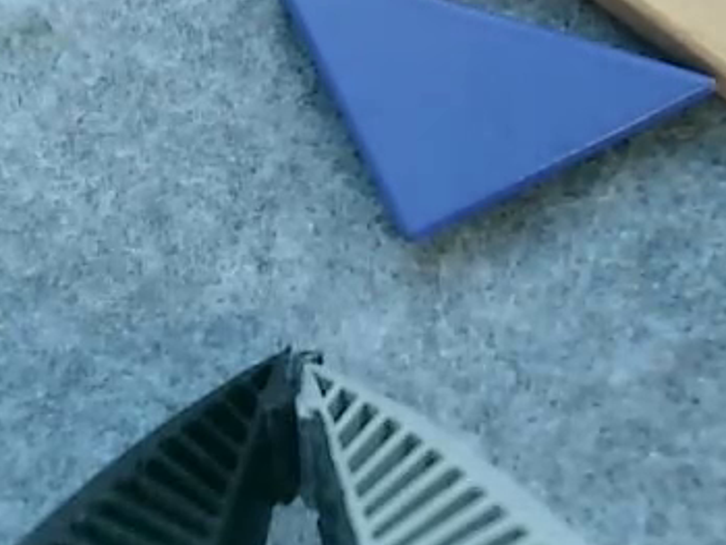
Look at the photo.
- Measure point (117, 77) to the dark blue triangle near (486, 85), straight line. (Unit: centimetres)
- Somewhere around 5.6 centimetres.
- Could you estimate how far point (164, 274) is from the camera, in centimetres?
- The depth is 13.8 centimetres.
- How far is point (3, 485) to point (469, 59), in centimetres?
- That's roughly 9.1 centimetres.
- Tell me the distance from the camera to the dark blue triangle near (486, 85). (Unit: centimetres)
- Estimated at 12.5 centimetres.
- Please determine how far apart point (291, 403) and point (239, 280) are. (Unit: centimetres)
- They're about 2.6 centimetres apart.
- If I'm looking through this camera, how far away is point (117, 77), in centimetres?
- 14.0 centimetres or so.
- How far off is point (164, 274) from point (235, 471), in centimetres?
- Estimated: 4.3 centimetres.
